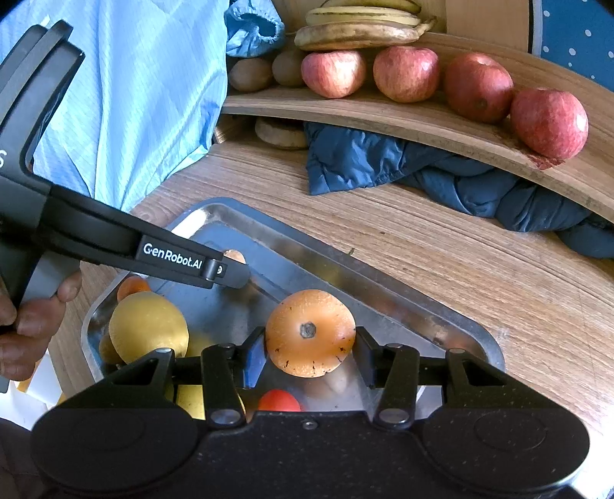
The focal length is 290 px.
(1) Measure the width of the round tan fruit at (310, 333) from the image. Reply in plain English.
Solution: I'd say 4.0 centimetres.
